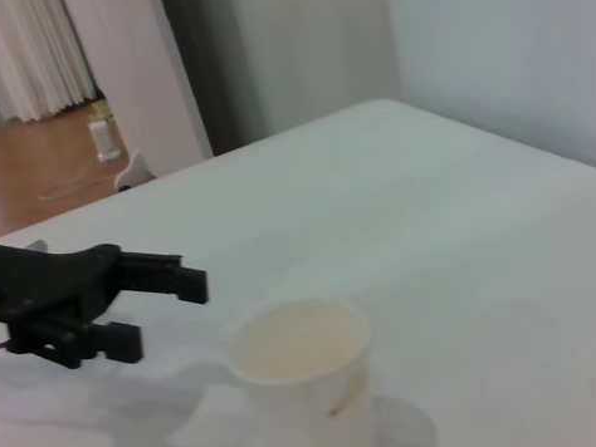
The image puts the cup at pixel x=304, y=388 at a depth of 35 cm.
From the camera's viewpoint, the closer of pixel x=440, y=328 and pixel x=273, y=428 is pixel x=273, y=428.
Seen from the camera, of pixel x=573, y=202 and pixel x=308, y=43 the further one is pixel x=308, y=43.
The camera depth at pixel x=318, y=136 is 88 cm.
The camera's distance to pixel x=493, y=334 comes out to 48 cm.
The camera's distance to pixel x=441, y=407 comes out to 43 cm.
